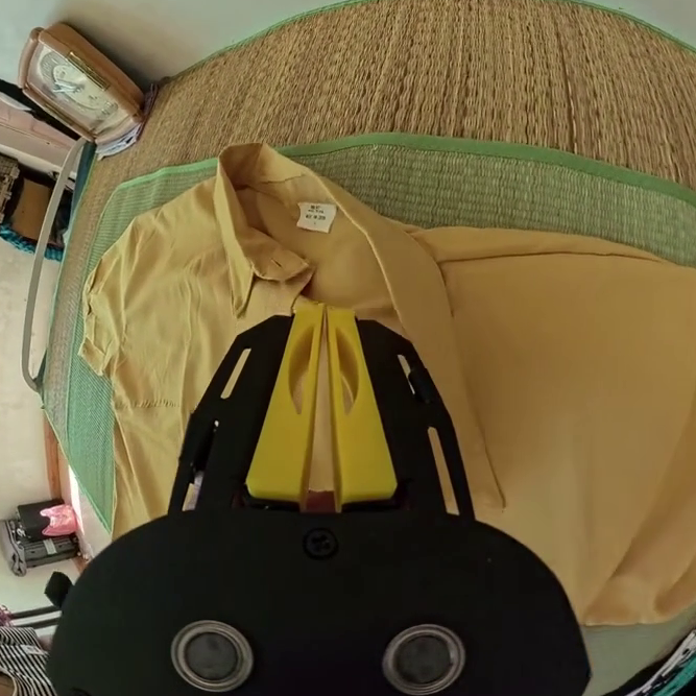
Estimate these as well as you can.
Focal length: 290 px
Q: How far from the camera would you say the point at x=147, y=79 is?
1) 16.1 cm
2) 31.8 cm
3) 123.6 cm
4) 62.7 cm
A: 2
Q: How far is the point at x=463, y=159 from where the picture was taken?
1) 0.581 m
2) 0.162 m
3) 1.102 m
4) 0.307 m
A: 2
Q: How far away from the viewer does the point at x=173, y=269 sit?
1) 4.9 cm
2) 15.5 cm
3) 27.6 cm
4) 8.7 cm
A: 3
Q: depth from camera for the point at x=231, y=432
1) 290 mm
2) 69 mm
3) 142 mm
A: 2
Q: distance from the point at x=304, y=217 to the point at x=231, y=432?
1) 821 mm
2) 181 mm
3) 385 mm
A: 2
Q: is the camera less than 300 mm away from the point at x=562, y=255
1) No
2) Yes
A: 2
